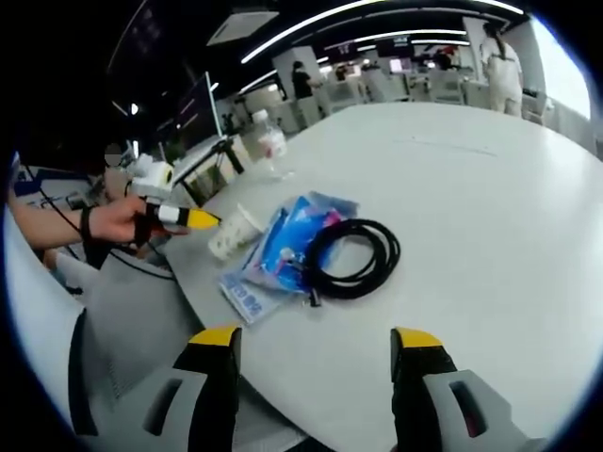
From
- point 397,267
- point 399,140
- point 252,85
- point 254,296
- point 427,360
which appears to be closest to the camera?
point 427,360

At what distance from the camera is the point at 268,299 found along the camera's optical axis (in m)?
0.22

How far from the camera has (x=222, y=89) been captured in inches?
134.84

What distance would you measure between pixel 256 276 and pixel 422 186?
0.28 metres

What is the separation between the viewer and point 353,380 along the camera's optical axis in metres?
0.14

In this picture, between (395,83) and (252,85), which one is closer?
(395,83)

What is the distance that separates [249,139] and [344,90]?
2.62 m

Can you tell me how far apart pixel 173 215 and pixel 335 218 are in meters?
0.24

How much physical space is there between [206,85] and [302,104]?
311.6 centimetres

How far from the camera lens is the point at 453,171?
11.20 inches

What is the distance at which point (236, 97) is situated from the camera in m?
3.63

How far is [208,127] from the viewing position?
52.0 cm

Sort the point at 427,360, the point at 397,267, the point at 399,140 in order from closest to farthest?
1. the point at 427,360
2. the point at 397,267
3. the point at 399,140

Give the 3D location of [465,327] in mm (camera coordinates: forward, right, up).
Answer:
(129, 144, -86)

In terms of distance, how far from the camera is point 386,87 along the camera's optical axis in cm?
203.0

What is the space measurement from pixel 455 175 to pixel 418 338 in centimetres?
32.4

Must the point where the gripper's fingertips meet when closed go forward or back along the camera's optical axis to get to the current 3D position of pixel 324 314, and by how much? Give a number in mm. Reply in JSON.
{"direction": "forward", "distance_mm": 69}

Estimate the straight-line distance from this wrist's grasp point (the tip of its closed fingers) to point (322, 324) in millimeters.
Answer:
72

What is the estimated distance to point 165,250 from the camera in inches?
18.39

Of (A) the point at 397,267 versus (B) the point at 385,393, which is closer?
(B) the point at 385,393

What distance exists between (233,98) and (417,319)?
202.31 inches

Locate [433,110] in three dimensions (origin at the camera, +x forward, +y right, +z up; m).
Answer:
(0.589, 0.511, 0.518)

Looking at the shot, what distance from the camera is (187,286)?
12.23 inches

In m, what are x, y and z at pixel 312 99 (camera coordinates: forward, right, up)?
(2.856, 0.031, 2.340)

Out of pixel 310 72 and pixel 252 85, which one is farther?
pixel 252 85

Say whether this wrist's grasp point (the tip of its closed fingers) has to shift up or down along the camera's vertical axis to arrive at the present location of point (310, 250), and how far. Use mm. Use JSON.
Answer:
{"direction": "up", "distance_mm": 38}

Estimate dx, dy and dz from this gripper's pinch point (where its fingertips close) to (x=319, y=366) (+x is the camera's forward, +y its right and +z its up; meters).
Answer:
(0.030, -0.003, -0.068)
